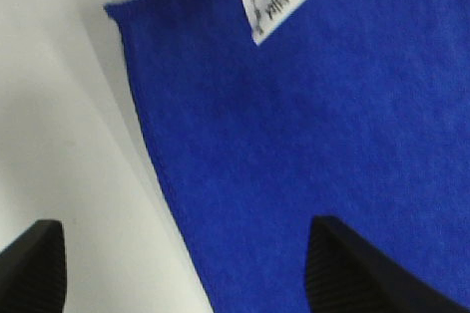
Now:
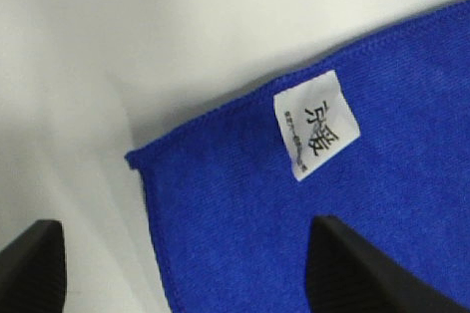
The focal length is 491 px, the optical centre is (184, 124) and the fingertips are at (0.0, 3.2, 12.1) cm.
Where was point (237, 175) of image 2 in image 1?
[206, 45]
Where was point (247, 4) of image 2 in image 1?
out of view
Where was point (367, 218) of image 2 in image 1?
[322, 90]
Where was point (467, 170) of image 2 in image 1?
[411, 47]
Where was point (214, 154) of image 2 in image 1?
[185, 23]
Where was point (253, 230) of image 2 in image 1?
[221, 95]
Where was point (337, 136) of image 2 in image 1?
out of view
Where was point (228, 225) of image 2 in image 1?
[198, 90]
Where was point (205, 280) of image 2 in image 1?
[180, 137]
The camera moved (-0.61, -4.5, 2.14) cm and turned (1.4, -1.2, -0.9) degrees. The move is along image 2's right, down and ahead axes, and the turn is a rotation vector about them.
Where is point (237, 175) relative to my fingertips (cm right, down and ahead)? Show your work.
Same point in image 1: (206, 45)
Lens distortion: small
With the camera's turn undone = (206, 45) rotated by (-1.4, 1.2, 0.9) degrees = (217, 58)
Disparity in y = 58 - 175 = -117 px
Pixels from centre = 58 - 124 = -66 px
Depth = (focal length * move down - pixels from centre * move ahead) / disparity = (491 * (-4.5) - (-66) * 2.14) / (-117) = (-2209.5 - (-141.24)) / (-117) = -2068.26 / (-117) = 17.7 cm
Right of the camera = (x - centre x) * depth / focal length = (237 - 184) * 17.7 / 491 = 1.9 cm
Down from the camera = (y - centre y) * depth / focal length = (175 - 124) * 17.7 / 491 = 1.8 cm
Offset = (right, down, depth) - fingertips = (1.9, 1.8, 17.7) - (0.0, 3.2, 12.1) = (1.9, -1.4, 5.6) cm
Would closing now pinch that exact spot? no
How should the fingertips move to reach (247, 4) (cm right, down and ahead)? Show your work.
Same point in image 1: out of view, so can't triangulate
Depth: about 17.1 cm
Right of the camera = (x - centre x) * depth / focal length = (247 - 184) * 17.1 / 491 = 2.2 cm
Down from the camera = (y - centre y) * depth / focal length = (4 - 124) * 17.1 / 491 = -4.2 cm
Offset = (right, down, depth) - fingertips = (2.2, -4.2, 17.1) - (0.0, 3.2, 12.1) = (2.2, -7.4, 5.0) cm
Would closing now pinch that exact spot? no
